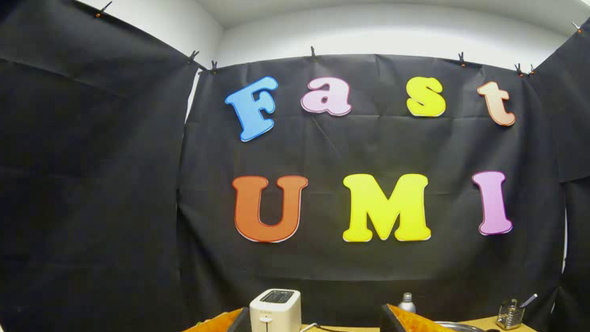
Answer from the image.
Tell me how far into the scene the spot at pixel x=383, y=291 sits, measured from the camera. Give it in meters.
It's 0.803 meters away.
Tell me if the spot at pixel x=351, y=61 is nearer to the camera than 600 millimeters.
Nope.
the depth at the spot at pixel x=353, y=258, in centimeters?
It's about 87.5 centimeters away.
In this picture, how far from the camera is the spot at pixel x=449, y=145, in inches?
Maybe 38.3 inches.
